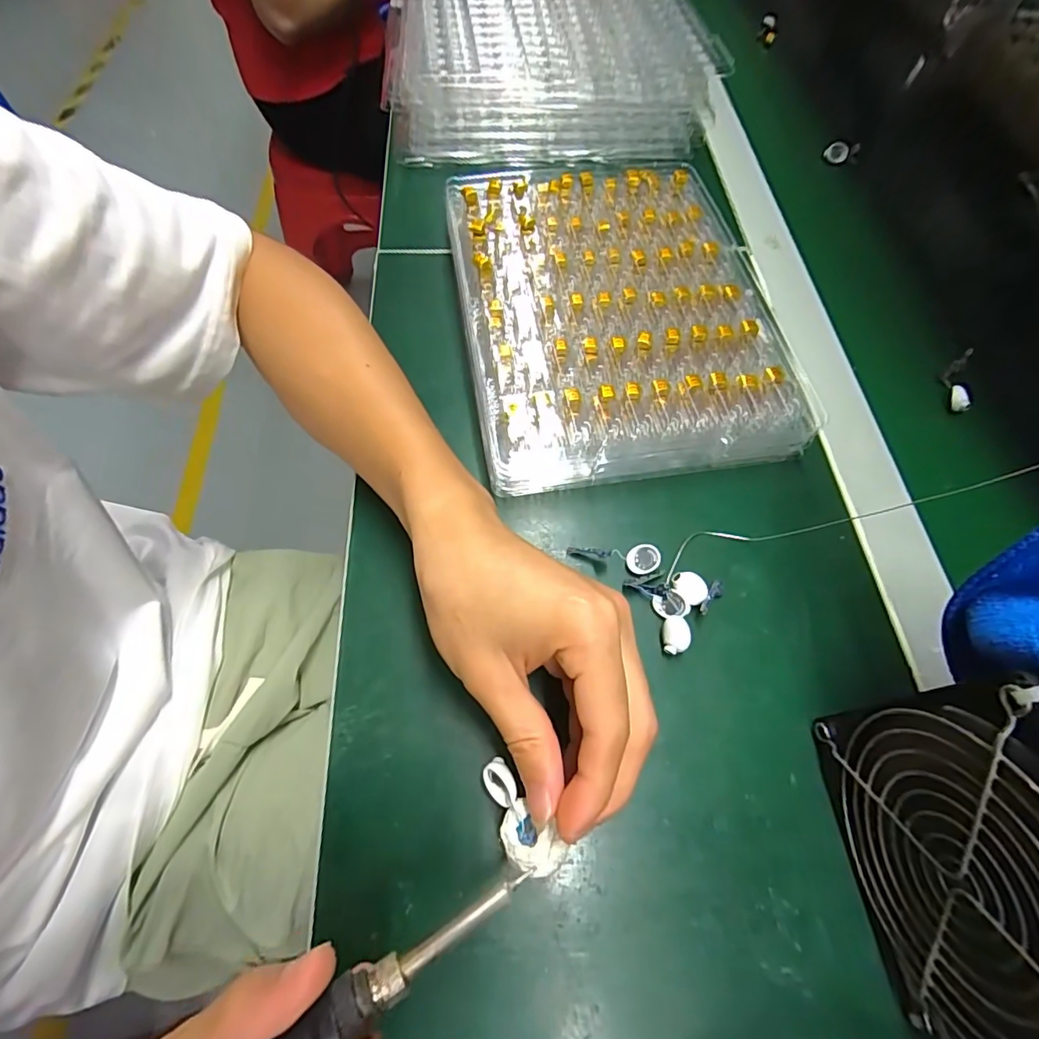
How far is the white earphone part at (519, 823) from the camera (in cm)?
21.6
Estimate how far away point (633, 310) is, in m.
0.339
